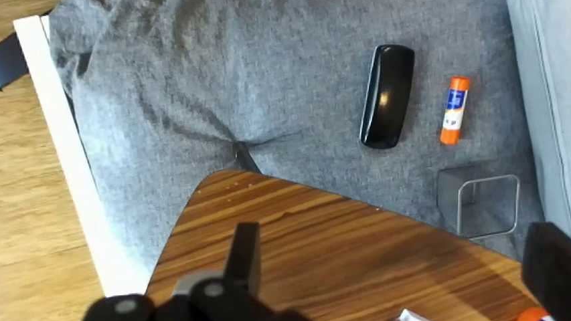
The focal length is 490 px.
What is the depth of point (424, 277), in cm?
30.7
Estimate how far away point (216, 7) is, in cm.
76.1
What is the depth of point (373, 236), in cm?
29.9
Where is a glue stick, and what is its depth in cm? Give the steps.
Position in the image: (460, 84)
Endpoints: (448, 144), (461, 76)
Apparent size = sqrt((461 - 448)^2 + (144 - 76)^2) = 69 px
True size: about 10.7 cm
Distance = focal length * true size / apparent size = 490 * 10.7 / 69 = 76.0 cm
